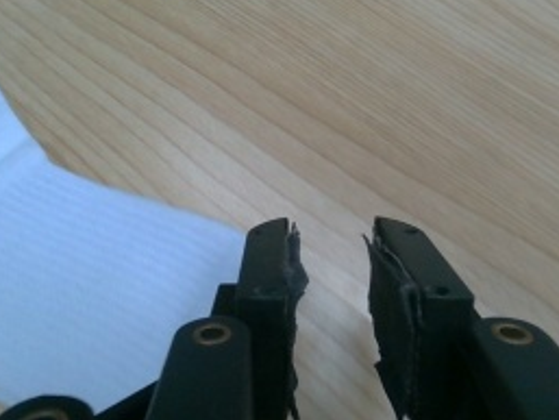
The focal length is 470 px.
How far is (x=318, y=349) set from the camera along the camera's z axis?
131 mm

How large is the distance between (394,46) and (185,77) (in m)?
0.08

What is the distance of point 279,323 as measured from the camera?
7.5cm

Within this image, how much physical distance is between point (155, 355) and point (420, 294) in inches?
3.27

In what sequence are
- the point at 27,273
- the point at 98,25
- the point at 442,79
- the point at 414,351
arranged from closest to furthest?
the point at 414,351 → the point at 27,273 → the point at 442,79 → the point at 98,25

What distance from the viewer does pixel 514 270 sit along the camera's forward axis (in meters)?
0.14

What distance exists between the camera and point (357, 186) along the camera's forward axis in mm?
154

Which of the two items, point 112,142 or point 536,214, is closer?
point 536,214

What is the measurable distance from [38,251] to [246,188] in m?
0.07

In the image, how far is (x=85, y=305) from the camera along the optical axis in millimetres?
141

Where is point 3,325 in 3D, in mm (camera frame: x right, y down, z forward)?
(-83, 35, 142)

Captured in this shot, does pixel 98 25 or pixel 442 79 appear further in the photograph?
pixel 98 25

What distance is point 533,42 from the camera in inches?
6.89

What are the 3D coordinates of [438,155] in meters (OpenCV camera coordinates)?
(0.053, -0.018, 0.156)

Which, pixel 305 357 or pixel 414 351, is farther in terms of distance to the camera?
pixel 305 357

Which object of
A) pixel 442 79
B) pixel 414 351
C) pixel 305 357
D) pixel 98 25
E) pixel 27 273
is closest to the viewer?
pixel 414 351

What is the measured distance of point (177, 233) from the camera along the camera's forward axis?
0.475 ft

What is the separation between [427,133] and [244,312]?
11.1cm

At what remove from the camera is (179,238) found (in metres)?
0.14

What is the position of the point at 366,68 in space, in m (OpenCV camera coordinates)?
(0.032, -0.052, 0.177)

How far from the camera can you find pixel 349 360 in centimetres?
12.8

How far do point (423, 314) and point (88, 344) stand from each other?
101 millimetres

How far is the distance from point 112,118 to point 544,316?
159 mm
